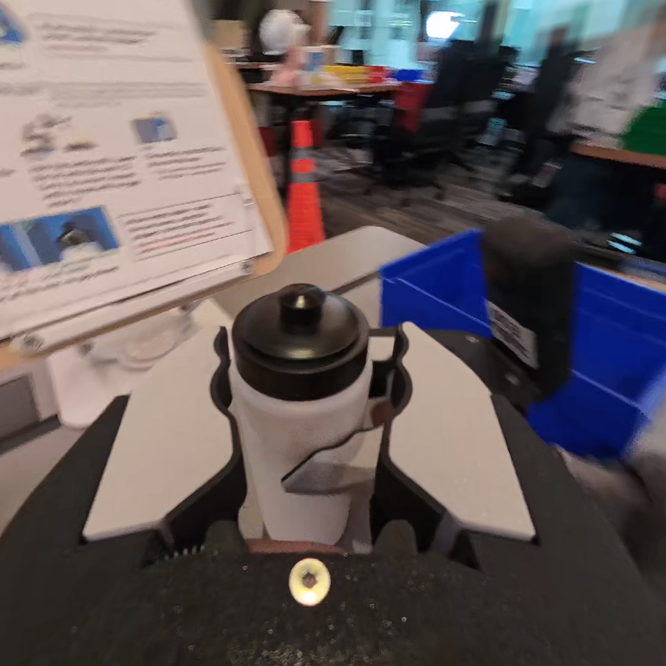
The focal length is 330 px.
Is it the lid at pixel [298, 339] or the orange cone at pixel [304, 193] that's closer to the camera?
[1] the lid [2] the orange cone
1
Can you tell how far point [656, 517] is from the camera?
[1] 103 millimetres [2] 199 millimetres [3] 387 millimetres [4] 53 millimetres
2
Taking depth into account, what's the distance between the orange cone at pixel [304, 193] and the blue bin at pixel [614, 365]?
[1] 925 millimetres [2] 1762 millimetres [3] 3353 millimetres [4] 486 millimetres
2
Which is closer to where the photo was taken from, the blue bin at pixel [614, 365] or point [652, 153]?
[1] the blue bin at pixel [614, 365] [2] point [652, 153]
1
